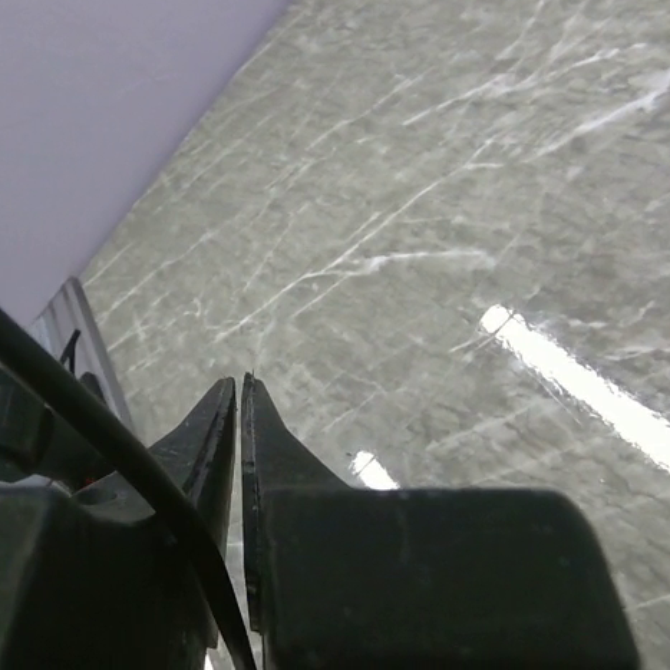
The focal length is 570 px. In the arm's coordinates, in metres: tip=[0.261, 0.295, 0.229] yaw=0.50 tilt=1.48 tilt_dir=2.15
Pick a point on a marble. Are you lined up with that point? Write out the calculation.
Marble: pixel (436, 152)
Spot straight below the gripper: (525, 536)
Offset right in the picture: about 0.006 m (as if seen from straight overhead; perspective puts the point's pixel left of the landing spot)
Offset up in the picture: about 0.280 m
Picture right, in the arm's axes = (cos(yaw), sin(yaw)) = (cos(0.50), sin(0.50)) = (0.878, 0.479)
Picture up, in the arm's axes = (-sin(yaw), cos(yaw)) = (-0.479, 0.878)
Move = offset right * picture right + offset up * picture up = 0.006 * (0.878, 0.479) + 0.280 * (-0.479, 0.878) = (-0.129, 0.249) m
Target = tip + move = (0.261, 0.295) + (-0.129, 0.249) = (0.132, 0.544) m
Length of the move = sqrt((-0.129)^2 + 0.249^2) = 0.280 m
Lined up (within 0.02 m)? 0.280 >= 0.02, so no
